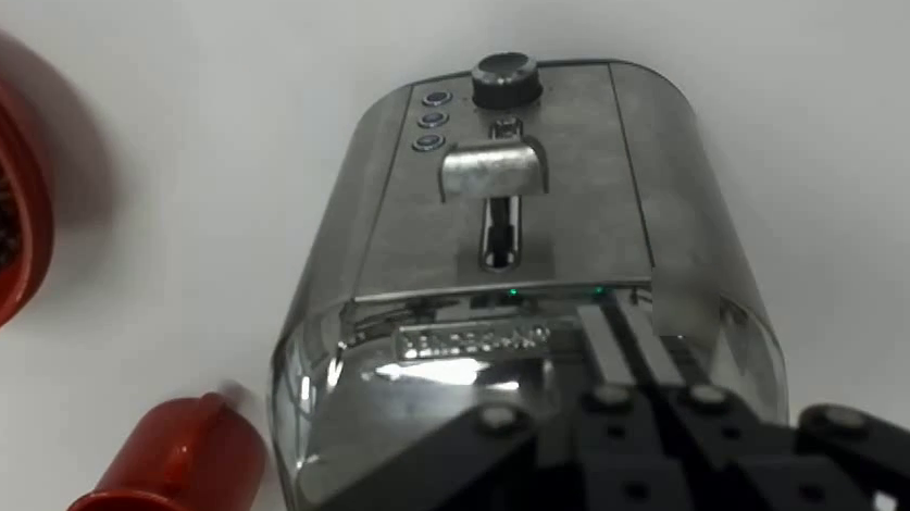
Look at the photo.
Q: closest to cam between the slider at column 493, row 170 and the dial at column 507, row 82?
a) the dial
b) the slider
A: b)
